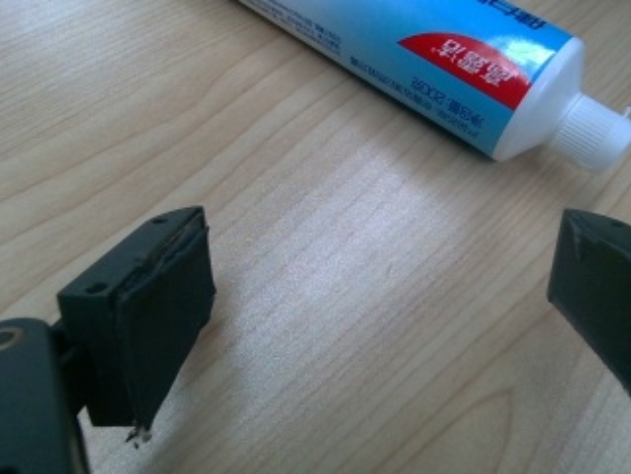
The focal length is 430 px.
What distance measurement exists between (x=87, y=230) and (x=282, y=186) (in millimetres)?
53

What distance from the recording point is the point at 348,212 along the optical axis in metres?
0.123

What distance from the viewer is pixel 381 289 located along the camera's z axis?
113mm

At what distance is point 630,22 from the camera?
0.535ft

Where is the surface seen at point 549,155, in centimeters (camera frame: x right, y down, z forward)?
(7.6, -2.7, 13.3)

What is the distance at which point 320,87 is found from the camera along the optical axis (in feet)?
0.470

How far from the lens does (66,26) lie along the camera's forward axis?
0.153 m

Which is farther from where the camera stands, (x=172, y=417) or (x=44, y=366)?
(x=172, y=417)

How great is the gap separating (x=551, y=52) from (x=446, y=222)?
5.1cm

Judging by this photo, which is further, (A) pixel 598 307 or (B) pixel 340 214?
(B) pixel 340 214

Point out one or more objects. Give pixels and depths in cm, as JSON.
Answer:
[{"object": "cap", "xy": [594, 133], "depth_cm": 10.6}]

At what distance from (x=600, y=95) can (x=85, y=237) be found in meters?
0.173

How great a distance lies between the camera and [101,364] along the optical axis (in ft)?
0.222

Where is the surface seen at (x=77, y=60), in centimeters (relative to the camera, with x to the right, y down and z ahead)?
(-7.7, -5.7, 14.6)

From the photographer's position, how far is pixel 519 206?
12.5cm

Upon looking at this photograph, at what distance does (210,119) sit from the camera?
0.448ft

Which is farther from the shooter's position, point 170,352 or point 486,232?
point 486,232

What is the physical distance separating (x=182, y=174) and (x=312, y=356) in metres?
0.064
